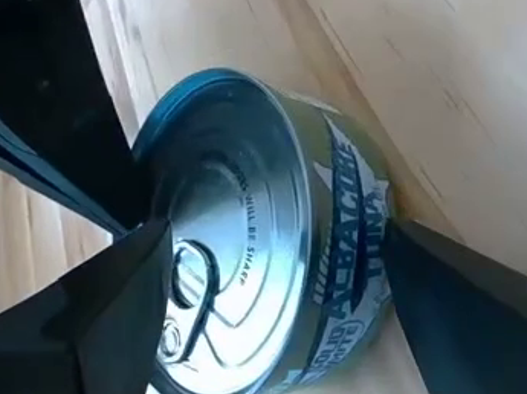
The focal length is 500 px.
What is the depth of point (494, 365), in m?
0.069
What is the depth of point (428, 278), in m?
0.086
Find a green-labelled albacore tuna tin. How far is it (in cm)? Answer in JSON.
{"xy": [263, 162], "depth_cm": 11.3}
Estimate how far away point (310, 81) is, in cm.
14.7
